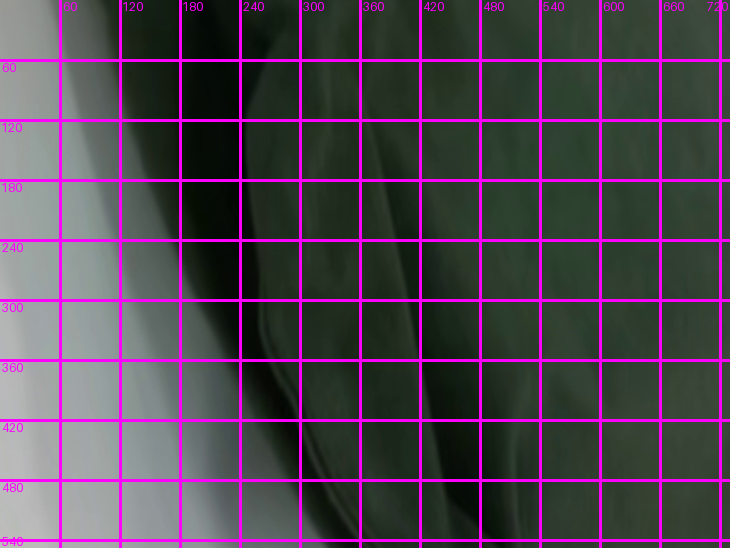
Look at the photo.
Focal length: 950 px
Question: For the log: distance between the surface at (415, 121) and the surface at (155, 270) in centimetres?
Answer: around 7.9 cm

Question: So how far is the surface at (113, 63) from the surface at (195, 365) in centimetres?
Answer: around 6.3 cm

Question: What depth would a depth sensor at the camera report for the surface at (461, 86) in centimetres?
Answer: around 24.6 cm

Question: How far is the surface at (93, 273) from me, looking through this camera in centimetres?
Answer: around 18.1 cm

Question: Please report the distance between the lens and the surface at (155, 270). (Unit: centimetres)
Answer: around 19.0 cm

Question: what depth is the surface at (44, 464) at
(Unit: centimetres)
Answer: around 17.1 cm

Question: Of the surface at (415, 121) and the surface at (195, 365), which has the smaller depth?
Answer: the surface at (195, 365)

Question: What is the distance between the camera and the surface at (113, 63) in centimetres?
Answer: around 19.0 cm

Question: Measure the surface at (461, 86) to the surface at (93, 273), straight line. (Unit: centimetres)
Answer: around 11.1 cm

